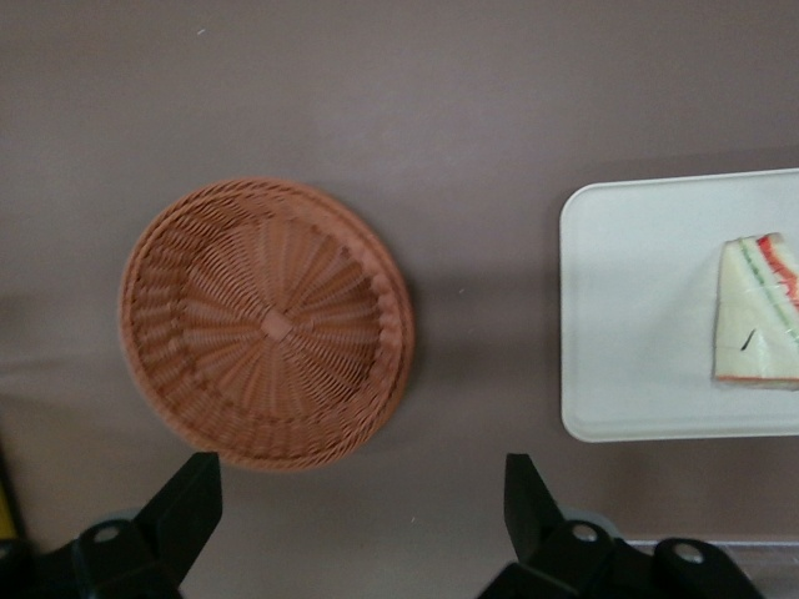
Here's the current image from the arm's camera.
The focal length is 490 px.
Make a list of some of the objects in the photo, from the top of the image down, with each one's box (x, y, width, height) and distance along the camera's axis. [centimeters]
1. white rectangular tray: [561, 168, 238, 274]; 47.2 cm
2. brown wicker basket: [120, 178, 294, 292]; 50.8 cm

